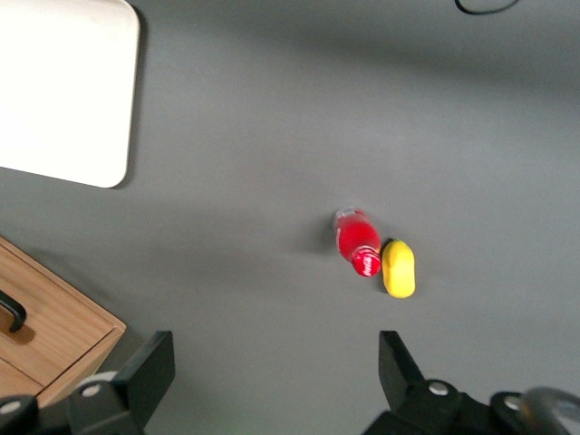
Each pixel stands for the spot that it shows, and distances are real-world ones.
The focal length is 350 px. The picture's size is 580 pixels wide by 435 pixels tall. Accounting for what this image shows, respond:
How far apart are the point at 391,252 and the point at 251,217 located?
0.215 meters

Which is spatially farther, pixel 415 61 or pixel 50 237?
pixel 50 237

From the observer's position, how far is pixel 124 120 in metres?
0.508

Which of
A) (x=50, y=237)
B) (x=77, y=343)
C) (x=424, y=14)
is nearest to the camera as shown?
(x=424, y=14)

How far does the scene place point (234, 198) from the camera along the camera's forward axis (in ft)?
1.728

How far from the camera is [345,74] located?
0.485 metres

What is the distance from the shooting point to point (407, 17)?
1.532ft

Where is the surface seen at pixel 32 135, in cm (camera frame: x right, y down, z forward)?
(-39.2, -12.4, 51.7)

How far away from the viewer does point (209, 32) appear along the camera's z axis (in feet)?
1.575

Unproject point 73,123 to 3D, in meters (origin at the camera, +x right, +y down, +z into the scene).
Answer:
(-0.325, -0.140, 0.511)

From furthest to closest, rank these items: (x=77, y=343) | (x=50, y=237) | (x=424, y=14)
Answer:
1. (x=50, y=237)
2. (x=77, y=343)
3. (x=424, y=14)

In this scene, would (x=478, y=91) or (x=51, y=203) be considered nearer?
(x=478, y=91)

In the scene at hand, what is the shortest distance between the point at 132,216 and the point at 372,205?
368 mm

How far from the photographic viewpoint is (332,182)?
516 mm

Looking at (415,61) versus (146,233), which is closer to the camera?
(415,61)

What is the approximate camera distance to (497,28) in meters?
0.465

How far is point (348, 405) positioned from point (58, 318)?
0.484 metres

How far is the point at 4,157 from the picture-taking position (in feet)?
1.724

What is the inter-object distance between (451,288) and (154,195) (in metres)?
0.481

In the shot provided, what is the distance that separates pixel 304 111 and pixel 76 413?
462mm

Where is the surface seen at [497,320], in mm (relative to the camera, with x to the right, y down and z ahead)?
(325, 163, 551)

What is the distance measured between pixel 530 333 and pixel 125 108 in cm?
71.4

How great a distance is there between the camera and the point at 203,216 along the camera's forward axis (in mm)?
534
